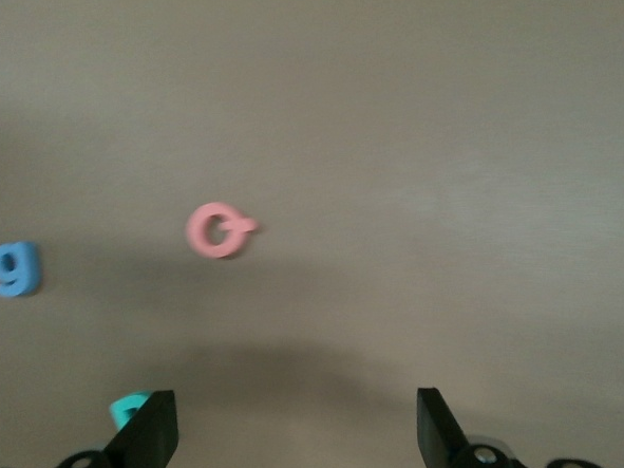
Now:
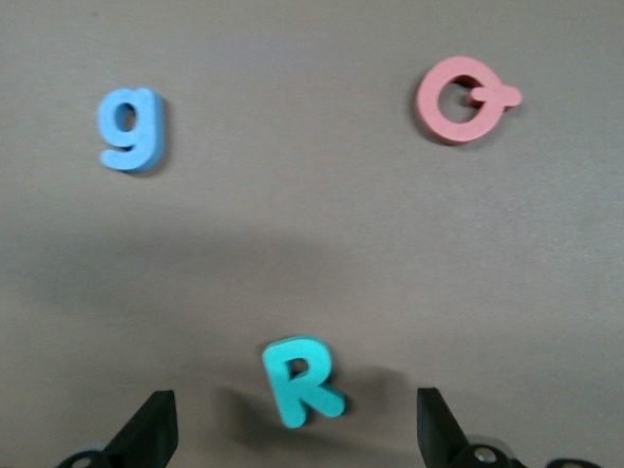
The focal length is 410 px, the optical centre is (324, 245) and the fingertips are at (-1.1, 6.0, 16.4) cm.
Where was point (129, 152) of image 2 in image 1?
[13, 284]
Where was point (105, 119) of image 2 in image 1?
out of view
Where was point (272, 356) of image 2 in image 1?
[117, 407]
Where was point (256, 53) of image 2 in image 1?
[86, 211]
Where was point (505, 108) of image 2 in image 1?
[246, 232]
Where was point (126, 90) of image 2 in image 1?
[6, 245]
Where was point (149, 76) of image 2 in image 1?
[18, 235]
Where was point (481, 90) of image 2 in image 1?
[229, 222]
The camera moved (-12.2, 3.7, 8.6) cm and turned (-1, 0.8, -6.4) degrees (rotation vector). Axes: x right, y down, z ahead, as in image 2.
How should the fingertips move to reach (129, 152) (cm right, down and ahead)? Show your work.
Same point in image 1: (13, 284)
Lens distortion: small
Without the rotation = (13, 284) rotated by (1, -0.8, 6.4) degrees = (2, 242)
Shift in x = 2 − 129 = -127 px
Pixels from centre = 2 − 324 = -322 px
Depth = (focal length × move right − pixels from centre × move ahead) ÷ shift = (410 × (-12.2) − (-322) × 8.6) ÷ (-127) = (-5002 − (-2769.2)) ÷ (-127) = -2232.8 ÷ (-127) = 17.6 cm
Right of the camera = (x − centre x) × depth ÷ focal length = (129 − 324) × 17.6 ÷ 410 = -8.4 cm
Down from the camera = (y − centre y) × depth ÷ focal length = (152 − 245) × 17.6 ÷ 410 = -4.0 cm
From the fingertips = (right, down, depth) − fingertips = (-8.4, -4.0, 17.6) − (-1.1, 6.0, 16.4) = (-7.3, -10.0, 1.2) cm
Between the fingers? no
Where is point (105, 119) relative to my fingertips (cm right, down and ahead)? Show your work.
Same point in image 1: out of view, so can't triangulate
Depth ≈ 17.0 cm
Right of the camera = (x − centre x) × depth ÷ focal length = (105 − 324) × 17.0 ÷ 410 = -9.1 cm
Down from the camera = (y − centre y) × depth ÷ focal length = (119 − 245) × 17.0 ÷ 410 = -5.2 cm
From the fingertips = (right, down, depth) − fingertips = (-9.1, -5.2, 17.0) − (-1.1, 6.0, 16.4) = (-8.0, -11.2, 0.6) cm
Between the fingers? no
